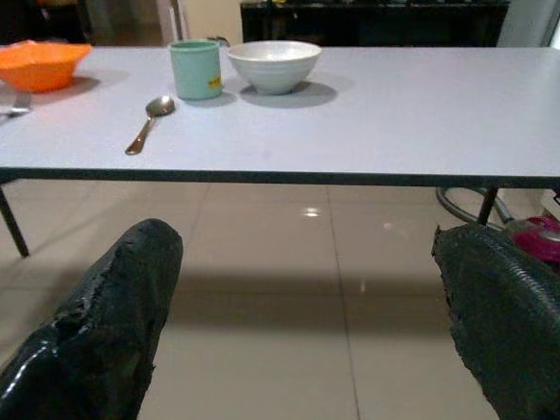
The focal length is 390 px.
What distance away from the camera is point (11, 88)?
65.2 cm

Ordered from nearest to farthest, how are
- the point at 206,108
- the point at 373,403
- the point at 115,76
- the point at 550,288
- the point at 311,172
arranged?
the point at 550,288
the point at 311,172
the point at 206,108
the point at 115,76
the point at 373,403

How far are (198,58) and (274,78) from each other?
4.36 inches

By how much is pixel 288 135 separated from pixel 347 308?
0.73 m

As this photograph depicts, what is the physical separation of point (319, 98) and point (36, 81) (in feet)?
1.49

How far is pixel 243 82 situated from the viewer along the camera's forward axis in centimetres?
64.9

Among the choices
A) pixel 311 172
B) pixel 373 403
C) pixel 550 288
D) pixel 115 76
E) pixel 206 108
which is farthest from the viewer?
pixel 373 403

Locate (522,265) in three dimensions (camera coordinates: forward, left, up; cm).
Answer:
(7.2, -4.6, -1.1)

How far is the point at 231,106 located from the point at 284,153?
6.70 inches

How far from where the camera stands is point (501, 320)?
0.236 ft

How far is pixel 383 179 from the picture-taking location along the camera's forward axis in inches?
15.68

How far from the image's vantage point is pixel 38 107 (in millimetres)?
575

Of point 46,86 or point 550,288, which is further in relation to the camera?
point 46,86

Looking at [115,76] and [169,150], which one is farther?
[115,76]

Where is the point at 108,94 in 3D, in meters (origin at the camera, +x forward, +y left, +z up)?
(0.615, 0.274, 0.183)

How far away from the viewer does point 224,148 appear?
443 mm

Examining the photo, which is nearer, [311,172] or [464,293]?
[464,293]

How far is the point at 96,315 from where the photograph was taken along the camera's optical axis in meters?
0.06

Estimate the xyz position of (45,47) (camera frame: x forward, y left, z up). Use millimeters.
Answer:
(685, 416, 288)

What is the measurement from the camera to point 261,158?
0.42 meters

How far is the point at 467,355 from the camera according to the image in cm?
8.5

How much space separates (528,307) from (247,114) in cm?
49.4
